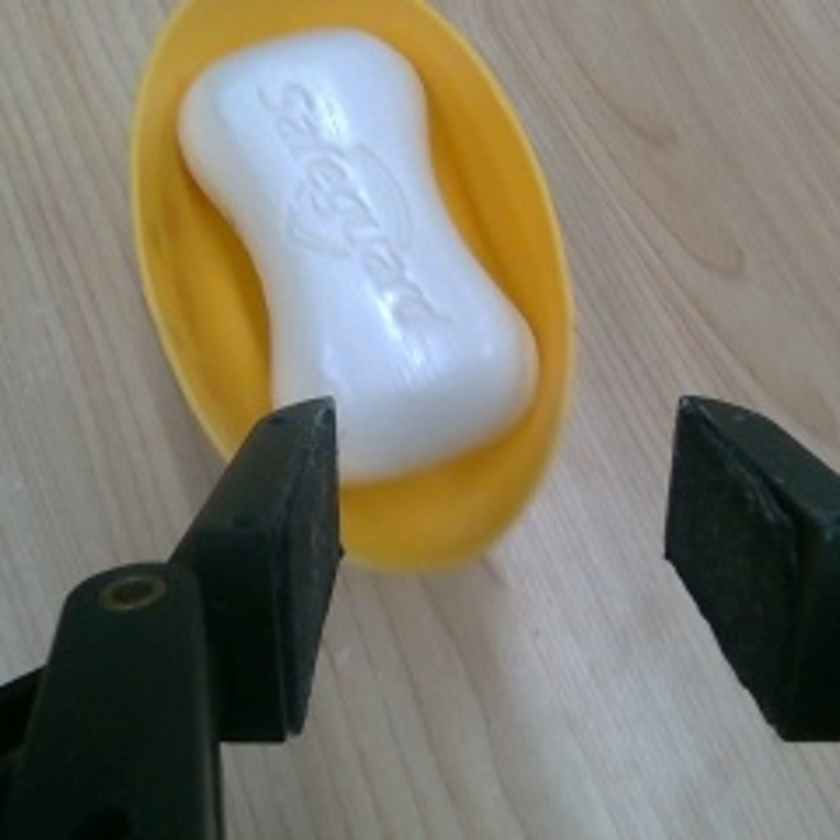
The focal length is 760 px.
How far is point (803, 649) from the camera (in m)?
0.071
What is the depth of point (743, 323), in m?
0.199
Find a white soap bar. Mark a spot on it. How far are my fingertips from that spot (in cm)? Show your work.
Where the fingertips would meet: at (506, 463), depth ≈ 11.2 cm
White soap bar: at (404, 341), depth ≈ 14.0 cm
Forward = object depth - fingertip depth = 14.0 - 11.2 = 2.8 cm
Right of the fingertips ≈ -1.7 cm
Down from the fingertips ≈ -2.1 cm
Straight-line distance = √(forward² + right² + down²) = √(2.8² + (-1.7)² + (-2.1)²) = 3.9 cm
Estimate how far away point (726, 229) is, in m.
0.206
